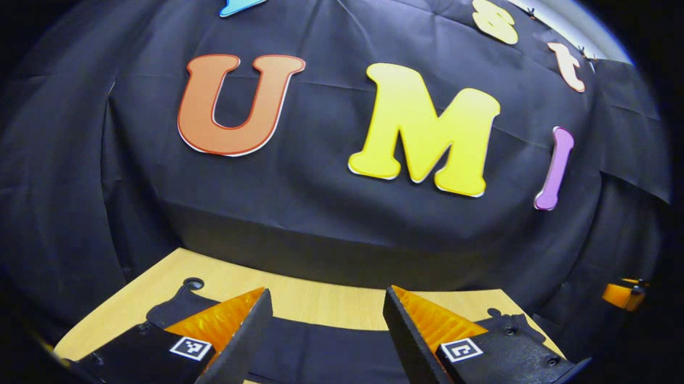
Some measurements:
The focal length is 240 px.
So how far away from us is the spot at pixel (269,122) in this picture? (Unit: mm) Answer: It's 471 mm away.
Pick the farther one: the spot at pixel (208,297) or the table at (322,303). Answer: That's the table at (322,303).
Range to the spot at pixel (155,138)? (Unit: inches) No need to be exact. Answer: 17 in or so.
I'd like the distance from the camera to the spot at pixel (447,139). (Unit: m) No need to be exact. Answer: 0.48 m or so.
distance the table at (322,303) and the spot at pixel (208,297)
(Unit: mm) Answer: Somewhere around 271 mm.
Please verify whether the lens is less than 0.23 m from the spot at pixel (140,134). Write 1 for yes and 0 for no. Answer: 0
